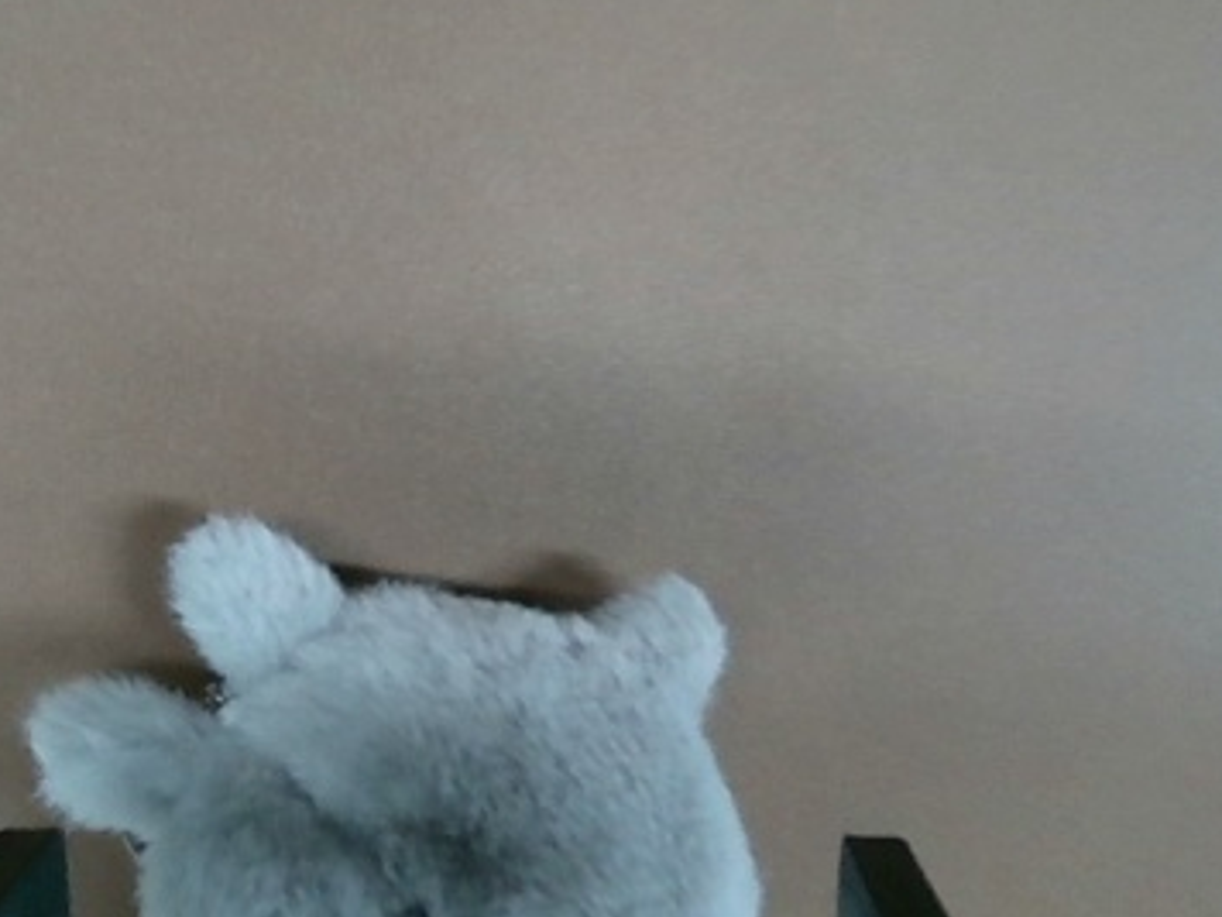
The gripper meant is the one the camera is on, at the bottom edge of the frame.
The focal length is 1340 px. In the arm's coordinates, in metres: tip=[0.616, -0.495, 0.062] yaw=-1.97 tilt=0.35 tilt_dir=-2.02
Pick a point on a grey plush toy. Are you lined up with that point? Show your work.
Grey plush toy: at (441, 877)
Where the gripper would land: (437, 889)
Gap right in the picture ~ 0.002 m
Gap up in the picture ~ 0.001 m
Picture right, in the arm's axes = (cos(yaw), sin(yaw)) = (cos(-1.97), sin(-1.97)) = (-0.389, -0.921)
Picture up, in the arm's axes = (-sin(yaw), cos(yaw)) = (0.921, -0.389)
Move = gap right * picture right + gap up * picture up = 0.002 * (-0.389, -0.921) + 0.001 * (0.921, -0.389) = (0.000, -0.002) m
Goal = tip + move = (0.616, -0.495) + (0.000, -0.002) = (0.616, -0.497) m
Distance to move = sqrt(0.000**2 + (-0.002)**2) = 0.002 m
Lined up (within 0.02 m)? 0.002 < 0.02, so yes
